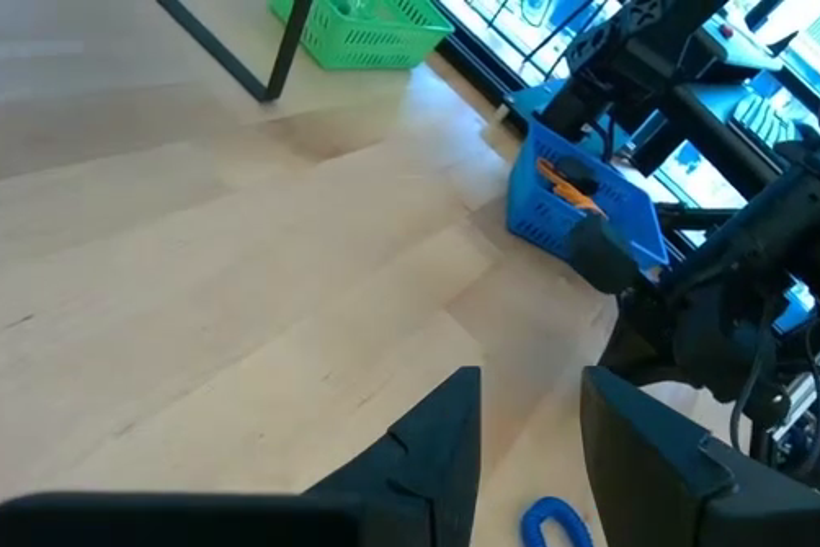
Q1. Along the hand's own axes, what displacement gets it to the green bin near (365, 33)?
(A) 0.110 m right, 0.116 m up and 0.405 m forward
(B) 0.110 m left, 0.116 m down and 0.405 m forward
(C) 0.110 m left, 0.116 m up and 0.405 m forward
(D) 0.110 m right, 0.116 m down and 0.405 m forward
A1. (C) 0.110 m left, 0.116 m up and 0.405 m forward

Q2. How far left or right should I steer the arm to line up with the blue bin near (543, 214)?
(A) 0.042 m right
(B) 0.042 m left
A2. (A) 0.042 m right

Q3. Range to the blue bin near (543, 214)?
(A) 0.798 m
(B) 0.448 m
A3. (B) 0.448 m

